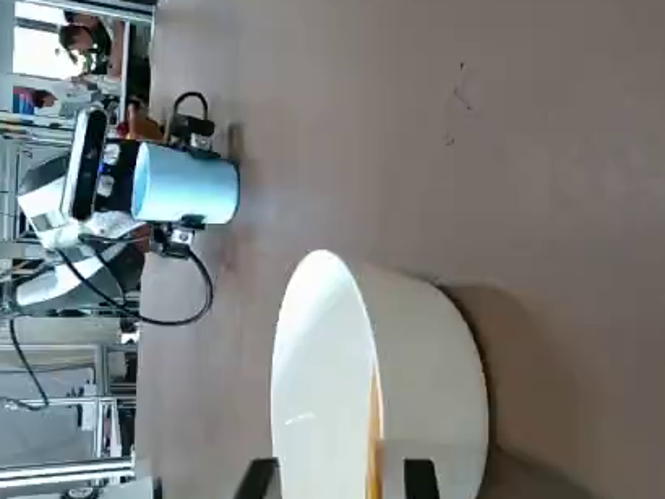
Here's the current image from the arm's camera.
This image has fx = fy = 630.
Length of the straight line joining the orange handle at <372, 460> and the spot at <482, 213>?
Answer:
3.6 inches.
Along the viewing direction, how far away is the spot at <420, 368>?
Answer:
7.5 inches.
Say the depth of the spot at <589, 285>.
Answer:
6.6 inches.
Which would the camera see as farther away: the spot at <244, 232> or the orange handle at <372, 460>?
Answer:
The spot at <244, 232>.
Of the spot at <482, 213> and the spot at <396, 494>, which sits deeper in the scene?
Answer:
The spot at <482, 213>.
Based on this photo, what's the distance between the spot at <244, 232> and the spot at <158, 12>?
Answer:
44.0 inches.
